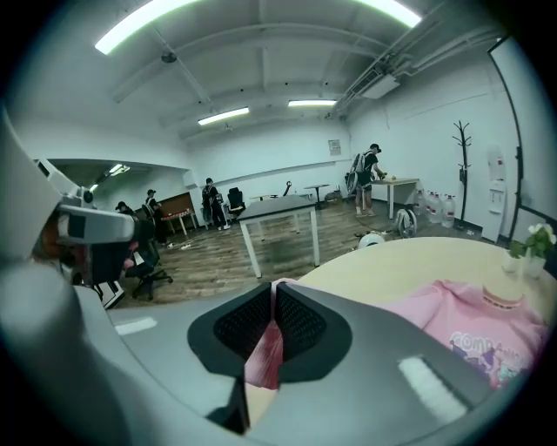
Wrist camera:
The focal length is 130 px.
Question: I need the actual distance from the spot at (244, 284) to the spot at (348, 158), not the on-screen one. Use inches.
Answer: 196 in

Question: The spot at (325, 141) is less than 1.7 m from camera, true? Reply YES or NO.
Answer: NO

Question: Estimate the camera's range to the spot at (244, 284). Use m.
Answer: About 1.40 m from the camera.

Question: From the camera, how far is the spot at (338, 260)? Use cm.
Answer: 39 cm.

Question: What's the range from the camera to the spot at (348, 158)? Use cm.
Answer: The camera is 415 cm from the spot at (348, 158).

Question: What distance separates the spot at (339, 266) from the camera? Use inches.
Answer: It's roughly 14 in from the lens.

